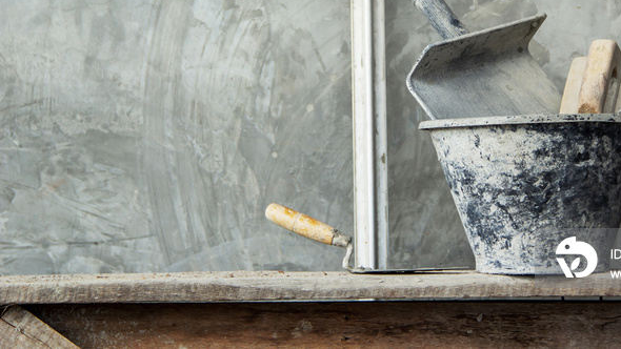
For this photo, is the galvanized metal bucket near x=540, y=182 or the spot at pixel x=328, y=14 closer to the camera? galvanized metal bucket near x=540, y=182
Find the depth of the trowel with orange handle near x=329, y=237. [feet] Just the number. 4.6
Is the spot at pixel x=339, y=107 nearer to the camera than the bucket rim, or the other way round? bucket rim
Give the depth of the spot at pixel x=509, y=69 relative to the camera. [feet] Just the number. 4.8
How far from the camera would you say the spot at pixel x=52, y=29 is? [feet] Just the number. 6.0
